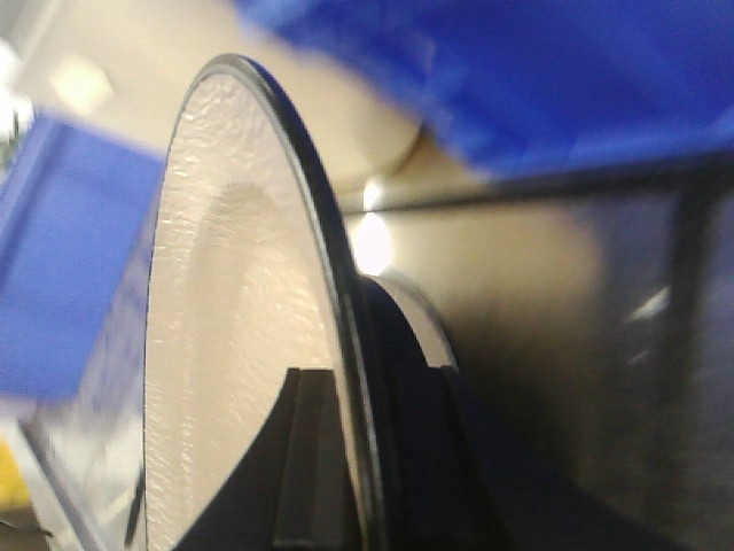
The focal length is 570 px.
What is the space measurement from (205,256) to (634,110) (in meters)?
0.192

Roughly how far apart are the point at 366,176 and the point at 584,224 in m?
0.195

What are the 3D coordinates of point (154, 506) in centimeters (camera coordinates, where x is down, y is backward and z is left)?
(10.7, -24.4, 9.1)

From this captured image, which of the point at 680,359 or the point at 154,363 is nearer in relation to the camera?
the point at 680,359

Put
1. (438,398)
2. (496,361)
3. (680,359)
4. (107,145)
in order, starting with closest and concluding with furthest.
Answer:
(438,398) → (680,359) → (496,361) → (107,145)

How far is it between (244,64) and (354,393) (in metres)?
0.084

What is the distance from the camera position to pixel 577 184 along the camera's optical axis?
27.7 cm

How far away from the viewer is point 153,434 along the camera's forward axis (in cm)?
25.3

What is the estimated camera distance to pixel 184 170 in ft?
0.713

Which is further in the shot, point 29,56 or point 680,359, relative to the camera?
point 29,56

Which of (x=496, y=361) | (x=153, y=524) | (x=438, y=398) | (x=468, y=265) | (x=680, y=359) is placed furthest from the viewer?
(x=468, y=265)

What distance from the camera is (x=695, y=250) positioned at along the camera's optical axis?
223 millimetres

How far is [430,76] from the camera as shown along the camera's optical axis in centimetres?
24.3

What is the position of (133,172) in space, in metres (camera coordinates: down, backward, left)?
(-0.112, -0.769, 0.314)

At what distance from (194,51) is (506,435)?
0.301 m

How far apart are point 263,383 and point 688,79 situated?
198mm

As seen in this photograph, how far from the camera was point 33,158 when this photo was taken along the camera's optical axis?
0.689m

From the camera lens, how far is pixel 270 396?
192 millimetres

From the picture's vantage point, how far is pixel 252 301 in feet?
0.666

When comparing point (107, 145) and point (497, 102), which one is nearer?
point (497, 102)

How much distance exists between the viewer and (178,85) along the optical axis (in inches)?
13.90

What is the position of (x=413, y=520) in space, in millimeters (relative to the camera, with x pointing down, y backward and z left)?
(34, -72, -6)

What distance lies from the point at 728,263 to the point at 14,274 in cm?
74.2
